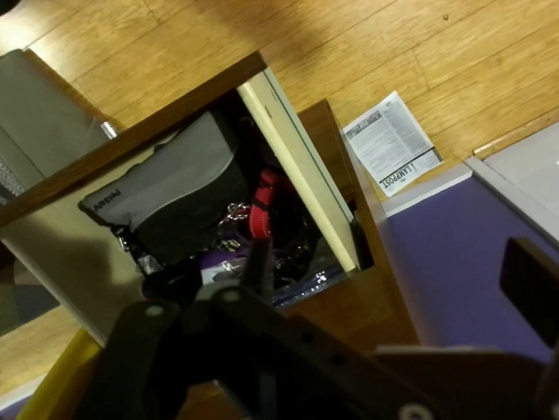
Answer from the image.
pixel column 253, row 214 further than 0.2m from cam
Return a boolean.
True
between pixel column 25, row 308 and pixel column 55, row 67 which is further from camera
Pixel column 25, row 308
What's the straight distance from pixel column 91, row 56 over to pixel column 253, row 214?
1.02m
